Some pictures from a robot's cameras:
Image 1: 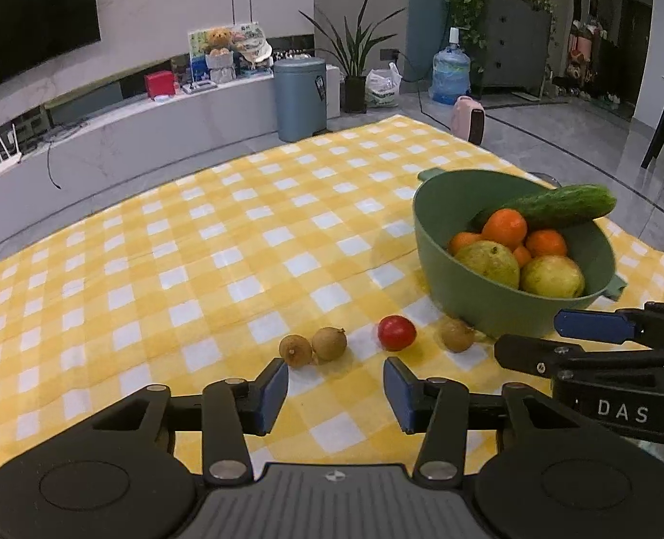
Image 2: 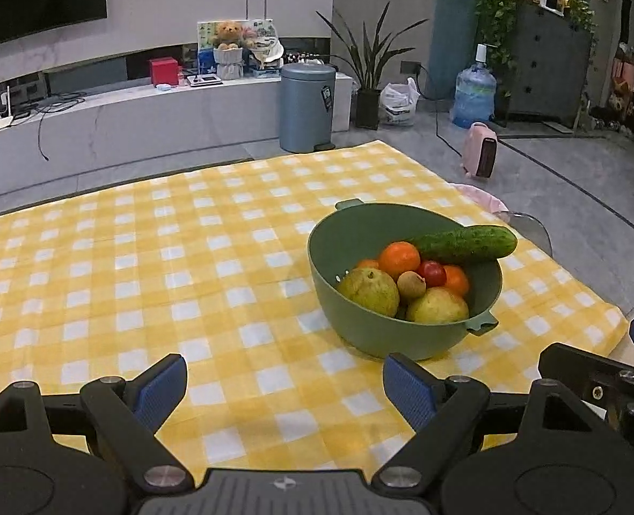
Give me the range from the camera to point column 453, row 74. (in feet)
8.3 feet.
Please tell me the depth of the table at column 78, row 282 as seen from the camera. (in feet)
1.4 feet.
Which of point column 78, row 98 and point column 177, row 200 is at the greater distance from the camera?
Point column 78, row 98.
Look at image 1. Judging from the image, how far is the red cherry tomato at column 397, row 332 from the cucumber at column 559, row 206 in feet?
0.7 feet.
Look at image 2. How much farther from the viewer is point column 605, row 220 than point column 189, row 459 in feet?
4.4 feet.
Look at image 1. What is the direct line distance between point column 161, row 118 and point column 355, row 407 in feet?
5.3 feet.
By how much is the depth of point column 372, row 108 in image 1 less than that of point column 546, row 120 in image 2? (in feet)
2.8 feet.
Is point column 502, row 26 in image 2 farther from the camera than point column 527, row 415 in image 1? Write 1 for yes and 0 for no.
1
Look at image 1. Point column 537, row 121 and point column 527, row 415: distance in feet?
9.2 feet.
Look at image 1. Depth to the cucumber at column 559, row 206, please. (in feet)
1.0 feet.
